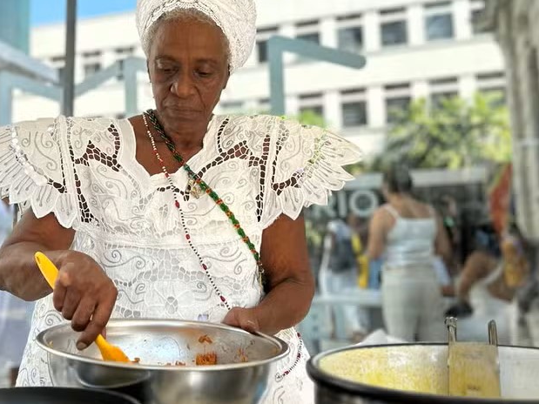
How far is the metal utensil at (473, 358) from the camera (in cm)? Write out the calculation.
Edge pixels: (455, 318), (456, 396)
True size: about 10.0 cm
Apparent size = sqrt((456 - 455)^2 + (396 - 318)^2) = 78 px
Focal length: about 580 px
Distance from the camera = focal length * true size / apparent size = 580 * 10.0 / 78 = 74.4 cm
